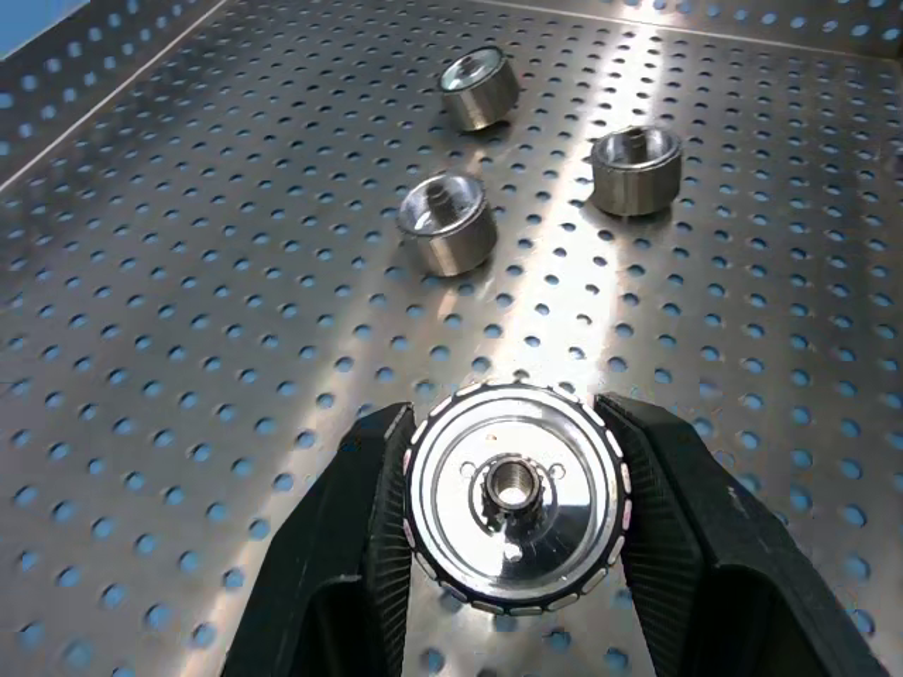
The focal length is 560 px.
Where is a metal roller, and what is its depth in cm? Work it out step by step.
Location: (477, 85)
Endpoints: (445, 106), (513, 72)
Size in the image = sqrt((513 - 445)^2 + (106 - 72)^2) = 76 px
Physical size ≈ 3.9 cm
Distance = focal length * physical size / size in the image = 560 * 3.9 / 76 = 28.7 cm
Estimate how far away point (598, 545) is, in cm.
8.2
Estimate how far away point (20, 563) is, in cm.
19.3
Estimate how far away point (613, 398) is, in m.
0.107
